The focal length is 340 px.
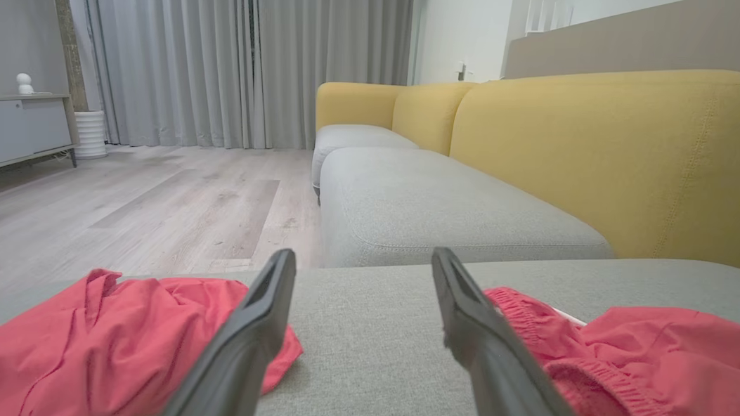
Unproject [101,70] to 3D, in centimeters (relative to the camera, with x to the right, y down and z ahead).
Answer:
(-240.9, -123.9, 302.9)

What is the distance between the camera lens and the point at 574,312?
34.1 centimetres

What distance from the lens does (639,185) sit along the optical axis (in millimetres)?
700

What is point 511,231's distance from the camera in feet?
2.187

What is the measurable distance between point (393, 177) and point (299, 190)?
1.244 m

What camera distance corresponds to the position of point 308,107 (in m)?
3.472

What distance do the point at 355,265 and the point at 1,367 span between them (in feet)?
1.596

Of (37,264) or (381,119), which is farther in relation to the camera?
(381,119)

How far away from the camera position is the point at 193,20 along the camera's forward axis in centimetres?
309.5

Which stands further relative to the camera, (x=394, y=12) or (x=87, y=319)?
(x=394, y=12)

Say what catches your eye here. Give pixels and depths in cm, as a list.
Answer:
- shorts (648, 357): 21.4 cm
- crumpled garment (88, 357): 15.9 cm

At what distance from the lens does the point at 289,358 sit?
23.1 cm

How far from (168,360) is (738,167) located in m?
0.908

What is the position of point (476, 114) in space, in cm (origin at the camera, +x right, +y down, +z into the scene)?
(43.3, -37.6, 143.2)

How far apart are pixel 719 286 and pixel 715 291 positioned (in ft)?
0.121

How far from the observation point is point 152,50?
10.109 feet

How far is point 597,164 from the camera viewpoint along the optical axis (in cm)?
80.4

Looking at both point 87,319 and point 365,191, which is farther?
point 365,191
